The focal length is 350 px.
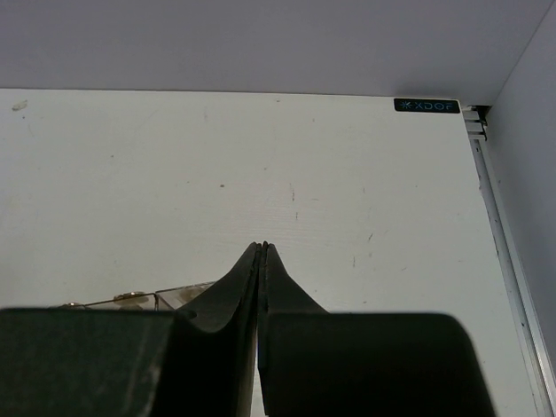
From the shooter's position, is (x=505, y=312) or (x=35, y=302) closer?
(x=505, y=312)

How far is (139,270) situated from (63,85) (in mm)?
458

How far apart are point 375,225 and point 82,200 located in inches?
17.73

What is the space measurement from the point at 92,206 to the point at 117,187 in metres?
0.046

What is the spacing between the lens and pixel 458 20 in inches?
19.87

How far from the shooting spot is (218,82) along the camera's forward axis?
0.642 meters

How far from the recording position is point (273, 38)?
559 mm

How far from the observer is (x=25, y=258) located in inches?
19.34

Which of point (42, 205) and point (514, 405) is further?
point (42, 205)

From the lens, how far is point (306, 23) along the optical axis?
1.750ft

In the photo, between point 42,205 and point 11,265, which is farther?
point 42,205

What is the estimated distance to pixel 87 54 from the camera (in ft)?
2.029

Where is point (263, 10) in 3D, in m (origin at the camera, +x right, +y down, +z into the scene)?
(-0.021, -0.298, 0.522)

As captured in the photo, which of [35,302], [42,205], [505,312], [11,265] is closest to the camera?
[505,312]

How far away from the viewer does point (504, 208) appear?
1.692 ft

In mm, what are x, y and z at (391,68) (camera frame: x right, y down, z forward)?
(190, -233, 581)

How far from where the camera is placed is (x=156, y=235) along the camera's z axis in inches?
19.66

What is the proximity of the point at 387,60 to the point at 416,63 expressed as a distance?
0.048 meters

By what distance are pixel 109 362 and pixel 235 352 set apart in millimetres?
25

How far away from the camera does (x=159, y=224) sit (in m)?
0.510

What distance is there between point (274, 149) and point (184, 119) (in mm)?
181

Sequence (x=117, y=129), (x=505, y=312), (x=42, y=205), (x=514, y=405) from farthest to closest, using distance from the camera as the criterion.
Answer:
(x=117, y=129), (x=42, y=205), (x=505, y=312), (x=514, y=405)

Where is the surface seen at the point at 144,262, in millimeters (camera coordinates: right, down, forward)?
(-185, 74, 478)
